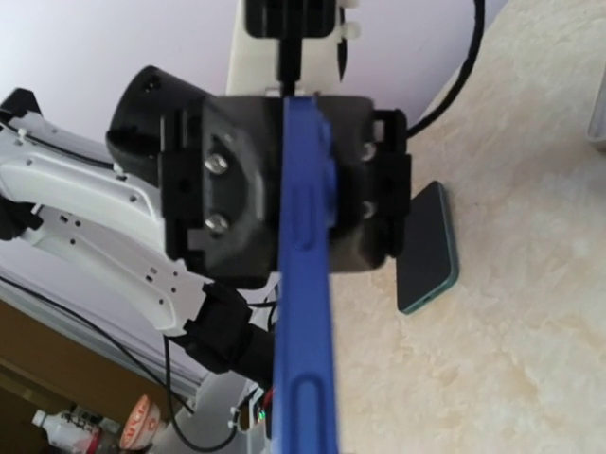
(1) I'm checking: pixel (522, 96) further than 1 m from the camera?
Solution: No.
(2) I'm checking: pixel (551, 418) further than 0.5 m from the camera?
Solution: No.
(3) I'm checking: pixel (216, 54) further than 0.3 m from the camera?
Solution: Yes.
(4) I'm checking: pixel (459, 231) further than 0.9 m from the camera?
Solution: No.
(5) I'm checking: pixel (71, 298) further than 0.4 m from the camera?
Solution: Yes.
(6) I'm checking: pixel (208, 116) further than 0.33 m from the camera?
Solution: No.
